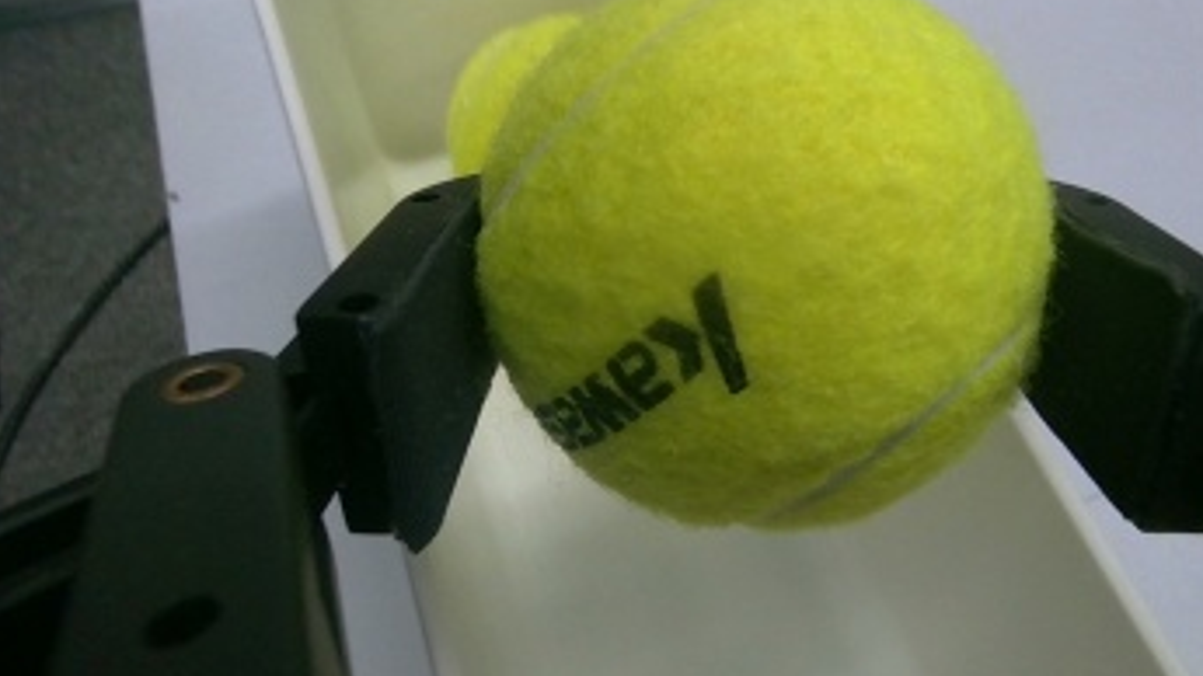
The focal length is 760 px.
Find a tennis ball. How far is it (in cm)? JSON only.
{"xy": [765, 245], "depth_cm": 7.4}
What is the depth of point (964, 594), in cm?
15.3
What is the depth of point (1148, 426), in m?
0.08
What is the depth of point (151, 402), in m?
0.07
